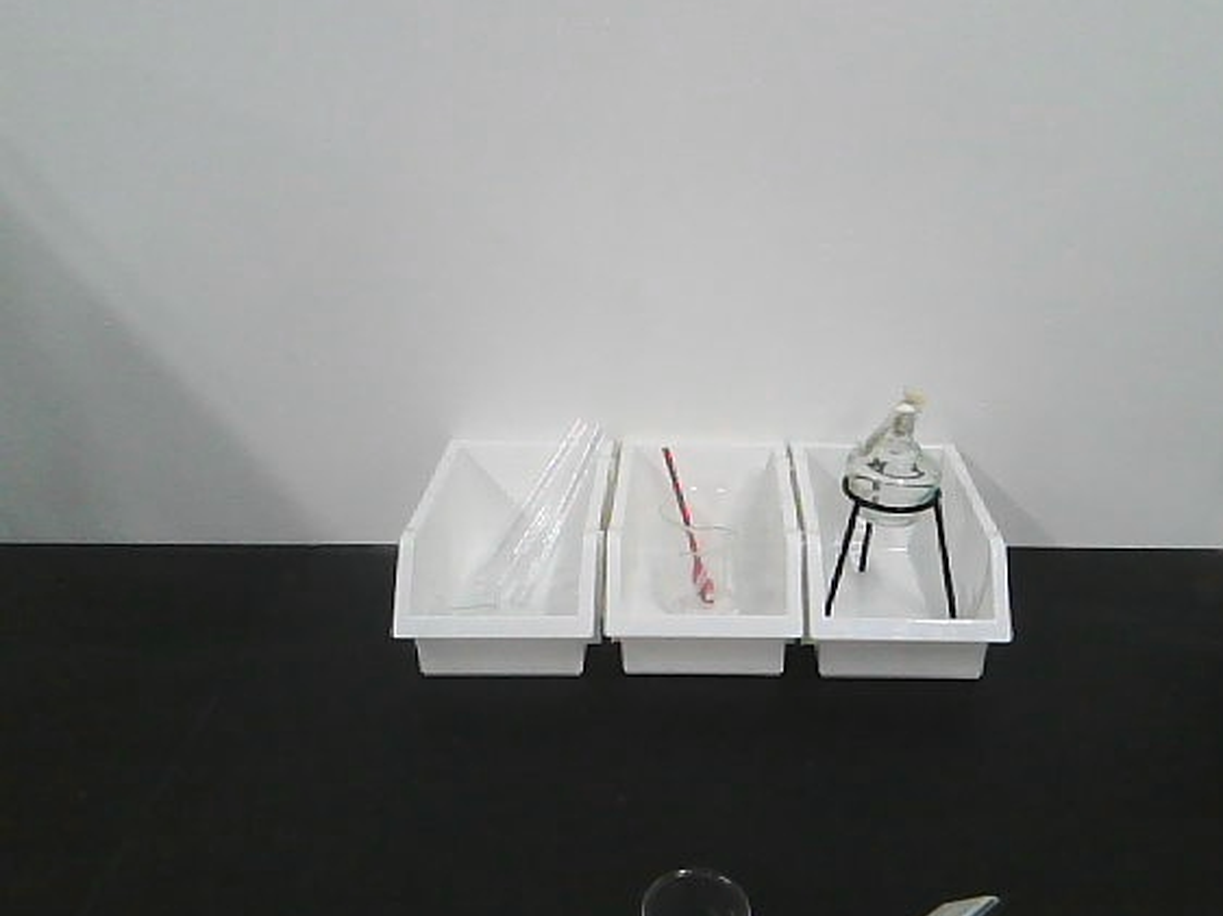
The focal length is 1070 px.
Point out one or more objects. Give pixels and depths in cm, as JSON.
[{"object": "red striped stirring rod", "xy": [706, 586], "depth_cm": 96.0}, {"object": "small beaker in bin", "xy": [714, 542], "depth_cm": 100.1}, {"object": "clear glass tubes", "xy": [547, 521], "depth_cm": 99.8}]
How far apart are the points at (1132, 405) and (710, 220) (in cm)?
43.2
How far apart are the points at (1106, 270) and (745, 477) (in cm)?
37.2
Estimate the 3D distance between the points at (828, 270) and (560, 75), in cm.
27.9
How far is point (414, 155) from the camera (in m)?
0.906
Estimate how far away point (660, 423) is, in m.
1.008
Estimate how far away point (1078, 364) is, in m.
0.984
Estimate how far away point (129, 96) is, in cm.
89.0
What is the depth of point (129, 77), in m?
0.884
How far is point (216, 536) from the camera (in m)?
1.063
